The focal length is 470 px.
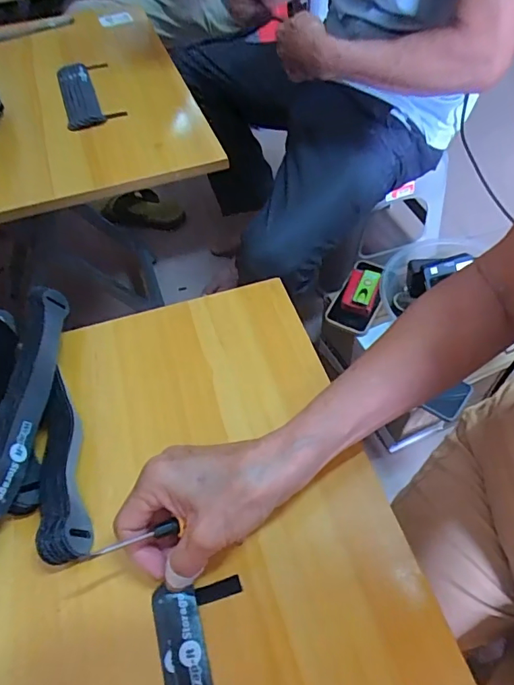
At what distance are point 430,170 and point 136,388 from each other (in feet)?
2.466

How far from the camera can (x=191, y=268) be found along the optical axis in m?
1.178

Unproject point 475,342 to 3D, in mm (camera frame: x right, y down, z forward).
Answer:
(152, 0, 323)

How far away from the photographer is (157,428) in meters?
0.376

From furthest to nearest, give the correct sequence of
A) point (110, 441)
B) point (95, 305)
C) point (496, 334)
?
point (95, 305) → point (110, 441) → point (496, 334)

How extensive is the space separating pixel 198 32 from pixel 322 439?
50.35 inches

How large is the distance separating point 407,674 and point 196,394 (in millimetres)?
241

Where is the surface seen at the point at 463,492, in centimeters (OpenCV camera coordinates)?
(17.7, 12.9, 39.9)

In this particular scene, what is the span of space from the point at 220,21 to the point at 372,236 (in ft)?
2.233

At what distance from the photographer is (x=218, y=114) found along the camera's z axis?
1.085 meters

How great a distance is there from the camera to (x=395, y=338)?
0.326 m

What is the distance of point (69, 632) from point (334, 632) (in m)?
0.166

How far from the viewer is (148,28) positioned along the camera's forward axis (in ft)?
2.921

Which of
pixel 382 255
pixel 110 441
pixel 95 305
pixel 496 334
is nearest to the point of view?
pixel 496 334

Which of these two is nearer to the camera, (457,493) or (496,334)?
(496,334)

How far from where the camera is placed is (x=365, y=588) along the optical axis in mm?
300

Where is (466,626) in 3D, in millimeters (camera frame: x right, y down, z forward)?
(162, 219, 359)

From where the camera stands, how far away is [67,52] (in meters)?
0.837

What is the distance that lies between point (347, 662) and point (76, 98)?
0.758 metres

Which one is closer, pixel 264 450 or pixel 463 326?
pixel 264 450

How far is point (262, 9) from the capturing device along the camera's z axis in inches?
29.68

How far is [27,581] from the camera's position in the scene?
30.9 cm

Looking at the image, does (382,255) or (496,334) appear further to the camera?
(382,255)
